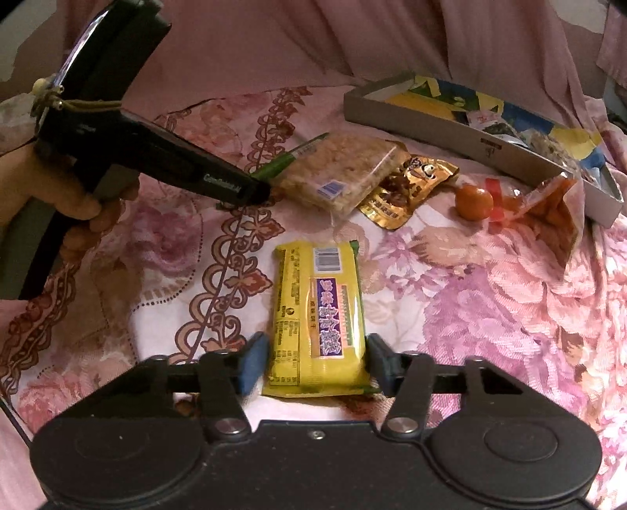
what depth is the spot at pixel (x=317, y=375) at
0.139 metres
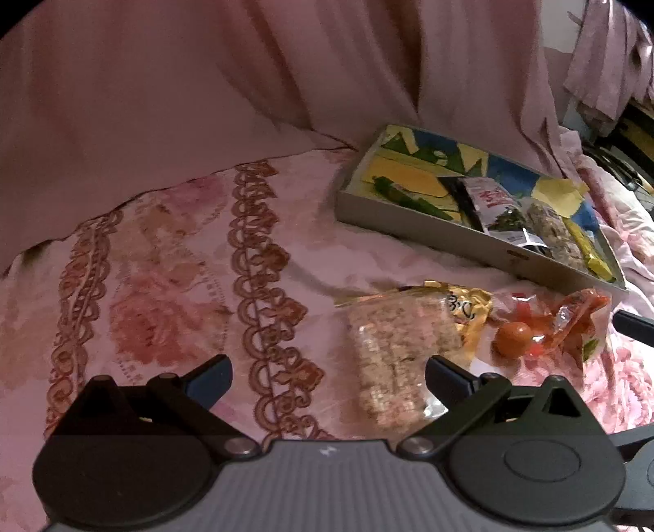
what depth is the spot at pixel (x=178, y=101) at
0.329 metres
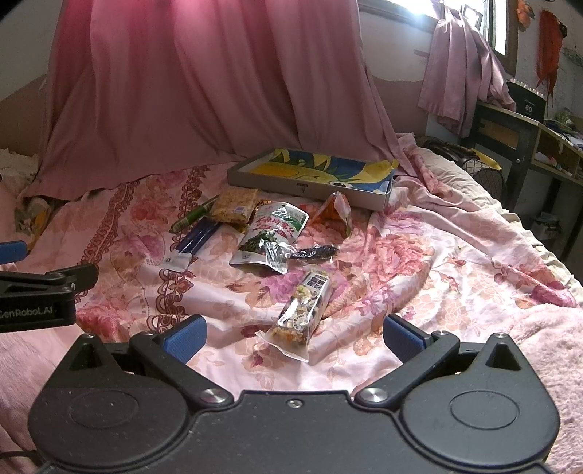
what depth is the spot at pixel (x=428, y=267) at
0.403 metres
